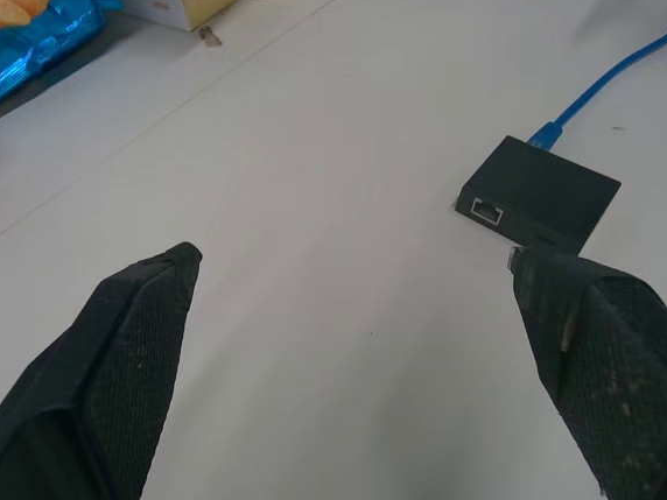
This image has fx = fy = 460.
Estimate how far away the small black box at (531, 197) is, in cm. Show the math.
Real size ≈ 5.5 cm
Opposite edges: (475, 174), (596, 224)
Size in the image = sqrt((596 - 475)^2 + (224 - 174)^2) = 131 px
Distance = focal length * real size / size in the image = 460 * 5.5 / 131 = 19.3 cm
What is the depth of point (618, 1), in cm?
33.2
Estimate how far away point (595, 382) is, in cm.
7.1
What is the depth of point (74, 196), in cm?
25.8
